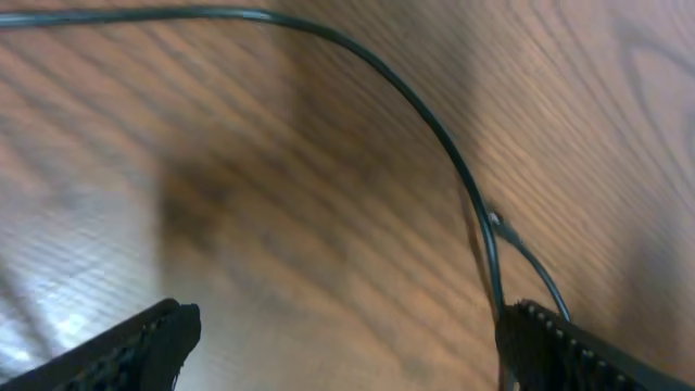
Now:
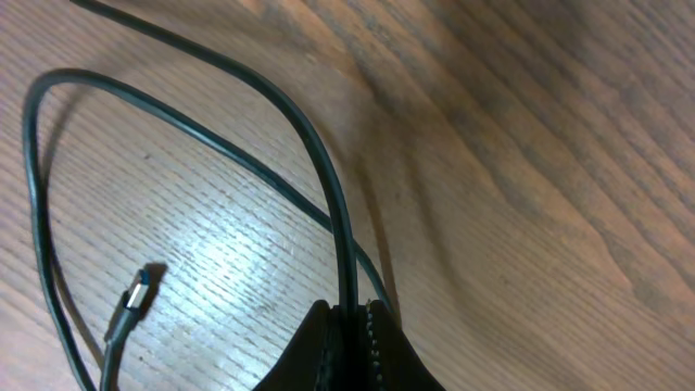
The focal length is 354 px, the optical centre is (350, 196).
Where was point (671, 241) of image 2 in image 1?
[428, 313]
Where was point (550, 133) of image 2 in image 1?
[292, 219]
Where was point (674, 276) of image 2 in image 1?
[436, 346]
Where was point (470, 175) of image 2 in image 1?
[200, 278]
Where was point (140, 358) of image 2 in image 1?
out of view
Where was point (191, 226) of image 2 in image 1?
out of view
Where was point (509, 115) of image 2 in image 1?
[242, 204]
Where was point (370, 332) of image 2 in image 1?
on the gripper
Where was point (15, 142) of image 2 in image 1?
out of view
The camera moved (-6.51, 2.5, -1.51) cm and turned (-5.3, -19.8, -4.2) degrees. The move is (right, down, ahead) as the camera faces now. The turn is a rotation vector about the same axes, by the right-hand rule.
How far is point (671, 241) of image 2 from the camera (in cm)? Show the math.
Same point in image 1: (428, 313)
Lens distortion: small
Without the rotation = (428, 313) rotated by (5.3, 19.8, 4.2) degrees = (559, 302)
Disparity in x = 559 - 671 = -112 px
Pixels from centre = 559 - 350 = 209 px
Depth = (focal length * move right - pixels from centre * move ahead) / disparity = (354 * (-6.51) - 209 * (-1.51)) / (-112) = (-2304.54 - (-315.59)) / (-112) = -1988.95 / (-112) = 17.8 cm
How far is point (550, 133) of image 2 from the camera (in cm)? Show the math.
Same point in image 1: (292, 219)
Lens distortion: small
Without the rotation = (292, 219) rotated by (5.3, 19.8, 4.2) degrees = (415, 186)
Disparity in x = 415 - 550 = -135 px
Pixels from centre = 415 - 350 = 65 px
Depth = (focal length * move right - pixels from centre * move ahead) / disparity = (354 * (-6.51) - 65 * (-1.51)) / (-135) = (-2304.54 - (-98.15)) / (-135) = -2206.39 / (-135) = 16.3 cm
